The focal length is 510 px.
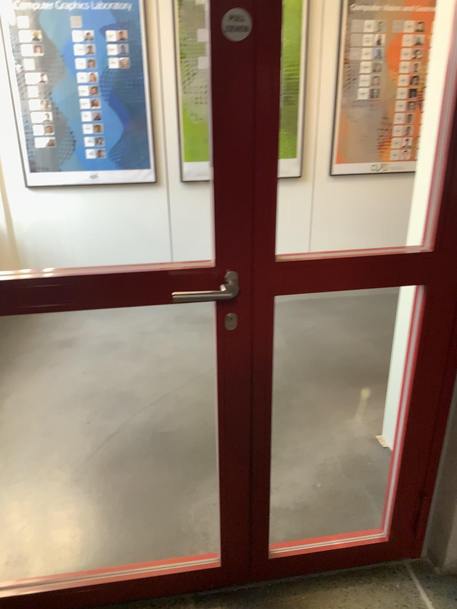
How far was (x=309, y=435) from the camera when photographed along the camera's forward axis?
7.77 feet

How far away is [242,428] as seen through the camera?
1.43 m

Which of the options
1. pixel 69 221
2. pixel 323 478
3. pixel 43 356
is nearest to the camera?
pixel 323 478

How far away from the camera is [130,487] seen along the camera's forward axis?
2.07 m

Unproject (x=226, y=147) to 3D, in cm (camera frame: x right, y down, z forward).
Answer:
(-1, -34, 113)

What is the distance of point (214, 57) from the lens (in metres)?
1.05

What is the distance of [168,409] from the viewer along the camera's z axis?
258 centimetres

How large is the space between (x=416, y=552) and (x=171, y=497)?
3.00 feet

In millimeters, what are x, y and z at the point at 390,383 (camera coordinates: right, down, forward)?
(611, 305, 1934)

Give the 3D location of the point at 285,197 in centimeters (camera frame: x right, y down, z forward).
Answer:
(44, -83, 400)

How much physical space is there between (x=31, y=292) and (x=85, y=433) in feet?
4.59

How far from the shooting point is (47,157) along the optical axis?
3.60 metres

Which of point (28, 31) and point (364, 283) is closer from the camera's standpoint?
point (364, 283)

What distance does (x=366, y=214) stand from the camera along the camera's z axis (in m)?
4.11

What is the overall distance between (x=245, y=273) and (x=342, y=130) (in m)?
2.97

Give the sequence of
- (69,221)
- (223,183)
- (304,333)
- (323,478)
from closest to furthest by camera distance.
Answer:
1. (223,183)
2. (323,478)
3. (304,333)
4. (69,221)

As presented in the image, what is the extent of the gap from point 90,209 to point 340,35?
216 centimetres

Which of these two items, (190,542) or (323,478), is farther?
(323,478)

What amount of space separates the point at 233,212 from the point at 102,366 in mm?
2033

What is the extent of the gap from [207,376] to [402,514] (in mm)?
1432

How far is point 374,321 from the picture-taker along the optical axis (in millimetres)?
3529

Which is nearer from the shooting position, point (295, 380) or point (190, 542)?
point (190, 542)

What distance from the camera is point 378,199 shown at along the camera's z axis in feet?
13.4
